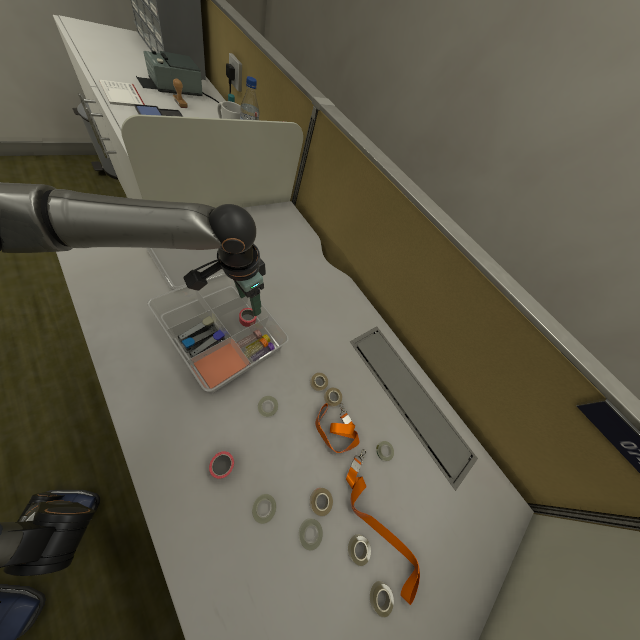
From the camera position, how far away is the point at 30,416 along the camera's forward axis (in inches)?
37.81

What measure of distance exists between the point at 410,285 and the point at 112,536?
1356mm

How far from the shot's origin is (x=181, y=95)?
3.062 feet

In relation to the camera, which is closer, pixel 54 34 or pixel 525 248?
pixel 525 248

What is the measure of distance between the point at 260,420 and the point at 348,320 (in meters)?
0.37

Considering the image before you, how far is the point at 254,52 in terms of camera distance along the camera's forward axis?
2.732ft

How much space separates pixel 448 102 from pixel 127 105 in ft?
4.17

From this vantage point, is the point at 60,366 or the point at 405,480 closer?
the point at 405,480

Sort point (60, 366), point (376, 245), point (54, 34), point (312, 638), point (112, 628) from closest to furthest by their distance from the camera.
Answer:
point (312, 638) → point (376, 245) → point (112, 628) → point (60, 366) → point (54, 34)

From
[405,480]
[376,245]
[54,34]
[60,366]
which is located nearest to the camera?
[405,480]

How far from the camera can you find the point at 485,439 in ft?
2.19

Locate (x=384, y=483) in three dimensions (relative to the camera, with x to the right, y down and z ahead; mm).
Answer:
(144, 365, 534)

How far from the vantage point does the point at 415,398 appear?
0.66 meters

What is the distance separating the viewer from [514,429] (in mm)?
592

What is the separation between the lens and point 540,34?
0.79 metres

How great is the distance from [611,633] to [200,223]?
845 mm

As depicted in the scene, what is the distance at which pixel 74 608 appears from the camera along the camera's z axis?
77.0 cm

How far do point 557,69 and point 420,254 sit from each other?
85.3 cm

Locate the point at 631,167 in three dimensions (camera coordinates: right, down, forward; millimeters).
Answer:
(970, -475, 745)

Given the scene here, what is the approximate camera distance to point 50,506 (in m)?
0.62

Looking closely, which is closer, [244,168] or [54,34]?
[244,168]

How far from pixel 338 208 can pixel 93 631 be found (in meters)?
1.56

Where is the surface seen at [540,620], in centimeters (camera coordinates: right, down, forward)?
(38.8, 52.9, 42.1)
